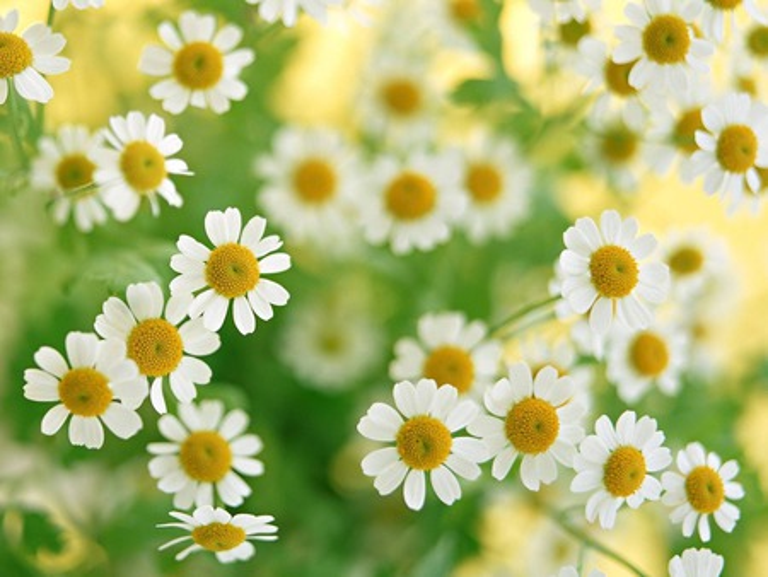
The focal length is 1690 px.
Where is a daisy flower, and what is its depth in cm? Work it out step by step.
Position in the image: (159, 340)
Endpoints: (116, 297), (197, 393)
Span in the image = sqrt((197 - 116)**2 + (393 - 297)**2) = 126 px
Physical span ~ 1.9 cm
Distance = focal length * physical span / span in the image = 1690 * 1.9 / 126 = 25.5 cm
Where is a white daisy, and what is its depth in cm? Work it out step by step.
Position in the image: (422, 442)
Endpoints: (418, 381), (422, 506)
Span in the image = sqrt((422 - 418)**2 + (506 - 381)**2) = 125 px
Physical span ~ 2.0 cm
Distance = focal length * physical span / span in the image = 1690 * 2.0 / 125 = 27.0 cm
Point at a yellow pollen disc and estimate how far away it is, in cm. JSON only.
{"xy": [531, 425], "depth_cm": 27.1}
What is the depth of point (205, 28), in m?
0.295
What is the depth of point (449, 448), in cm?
27.0
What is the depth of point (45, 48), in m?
0.272
